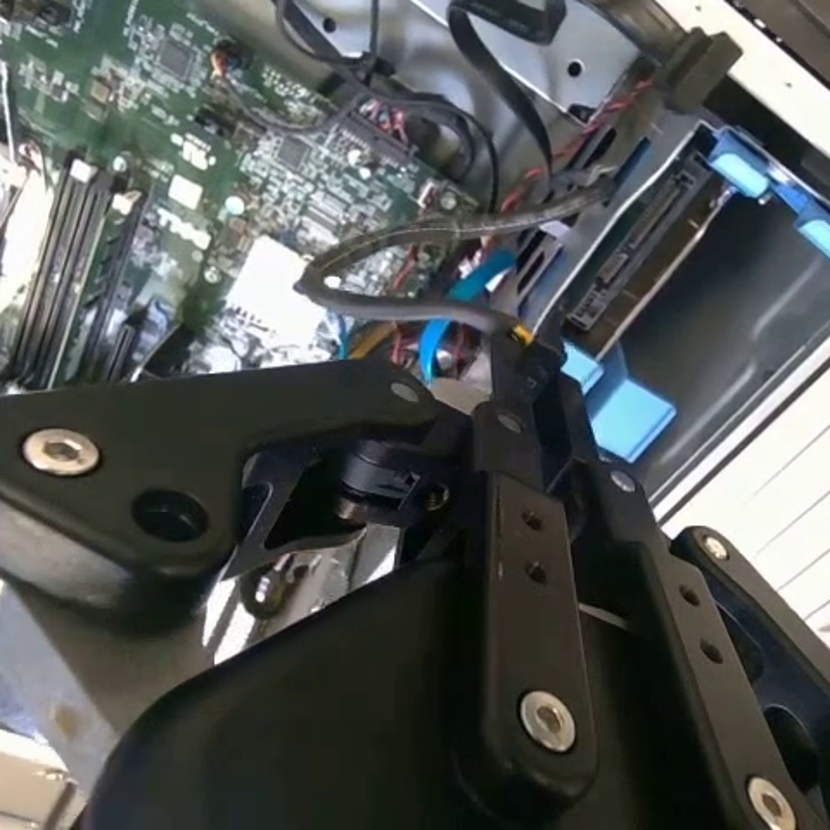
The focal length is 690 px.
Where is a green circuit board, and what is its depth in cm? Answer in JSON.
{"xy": [118, 85], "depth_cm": 30.2}
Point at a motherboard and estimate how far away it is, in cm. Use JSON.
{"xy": [180, 211], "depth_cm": 33.3}
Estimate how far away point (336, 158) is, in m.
0.317
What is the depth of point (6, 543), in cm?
6.3
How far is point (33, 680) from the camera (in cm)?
6.4
